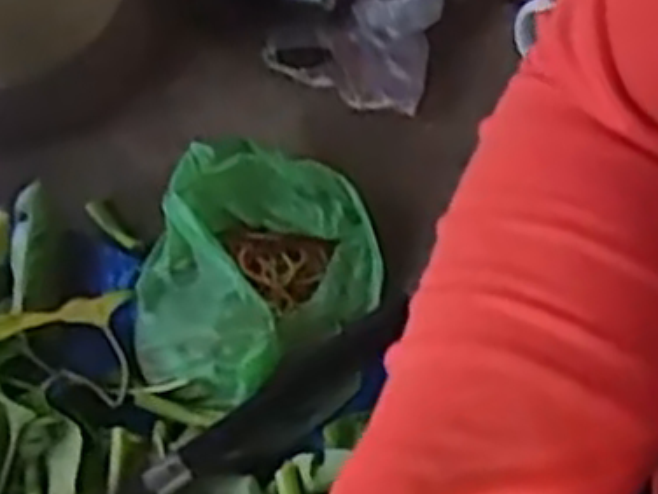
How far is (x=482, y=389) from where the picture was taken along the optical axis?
317 millimetres

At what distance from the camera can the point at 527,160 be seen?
35.5 centimetres

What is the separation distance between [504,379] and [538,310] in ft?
0.073

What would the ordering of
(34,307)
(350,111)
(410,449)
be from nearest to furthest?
(410,449) → (34,307) → (350,111)

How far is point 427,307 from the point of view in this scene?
13.67 inches

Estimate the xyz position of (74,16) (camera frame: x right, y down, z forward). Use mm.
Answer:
(-190, -172, 892)

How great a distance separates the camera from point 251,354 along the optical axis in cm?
79.6

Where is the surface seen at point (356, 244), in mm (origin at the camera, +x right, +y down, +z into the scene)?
(21, -2, 889)

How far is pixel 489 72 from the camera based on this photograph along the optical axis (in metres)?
0.997

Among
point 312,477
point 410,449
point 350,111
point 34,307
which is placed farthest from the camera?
point 350,111

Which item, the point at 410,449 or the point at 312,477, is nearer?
the point at 410,449

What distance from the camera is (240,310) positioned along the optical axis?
0.802 m

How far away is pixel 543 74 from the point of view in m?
0.366

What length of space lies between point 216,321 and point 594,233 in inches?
19.30

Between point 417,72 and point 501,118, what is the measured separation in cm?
61.3

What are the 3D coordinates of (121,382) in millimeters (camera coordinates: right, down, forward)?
(-147, 96, 842)

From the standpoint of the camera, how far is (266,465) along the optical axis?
32.50 inches

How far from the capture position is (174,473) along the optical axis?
776mm

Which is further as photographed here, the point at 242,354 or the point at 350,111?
the point at 350,111

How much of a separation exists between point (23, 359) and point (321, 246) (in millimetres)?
231

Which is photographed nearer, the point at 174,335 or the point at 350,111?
the point at 174,335

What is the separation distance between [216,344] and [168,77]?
28.3cm

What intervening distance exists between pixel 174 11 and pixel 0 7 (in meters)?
0.178
